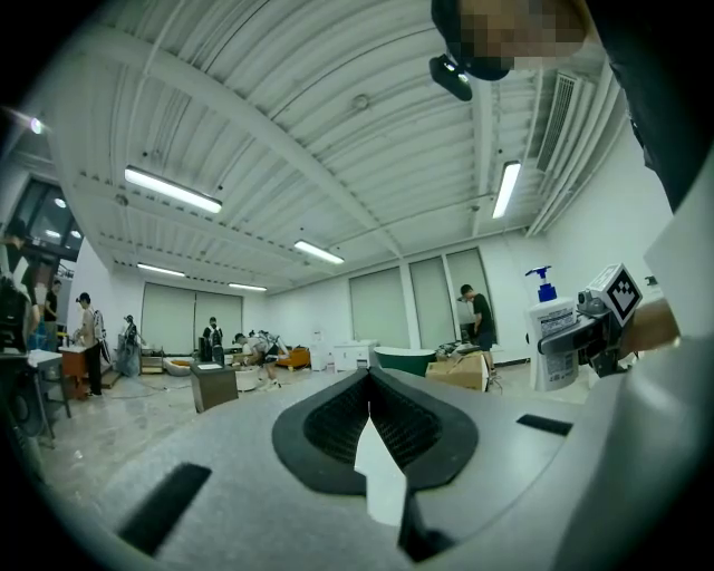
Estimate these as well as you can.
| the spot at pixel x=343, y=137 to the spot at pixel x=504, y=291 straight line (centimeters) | 379.0 |
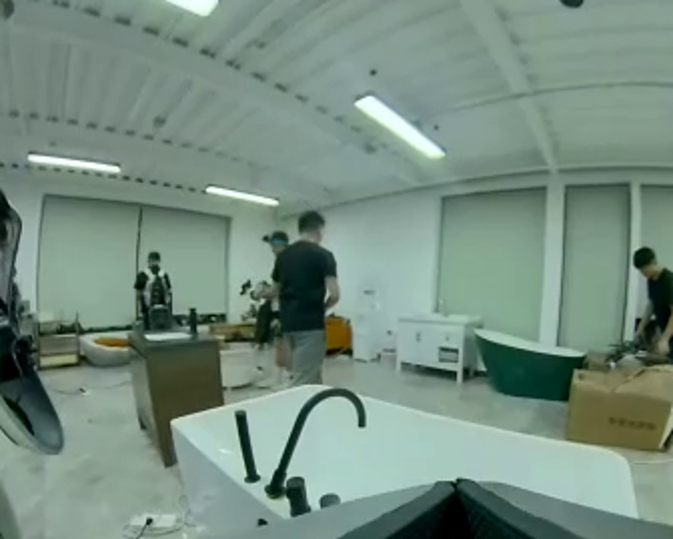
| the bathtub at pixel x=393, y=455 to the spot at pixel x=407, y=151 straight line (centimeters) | 359.4 |
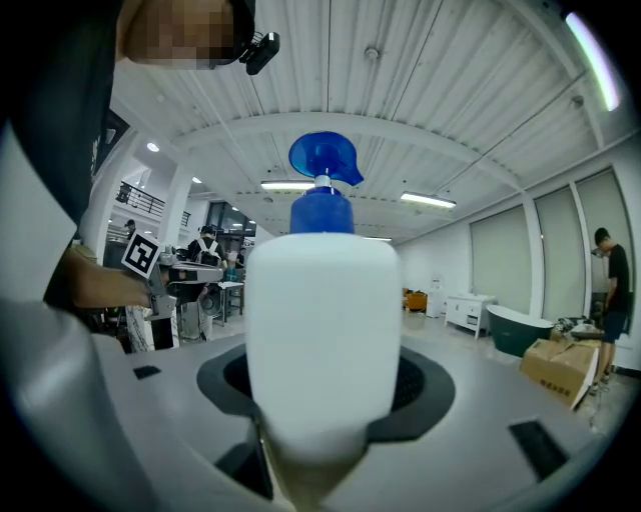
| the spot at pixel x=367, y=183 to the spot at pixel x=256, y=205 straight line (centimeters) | 294.3 |
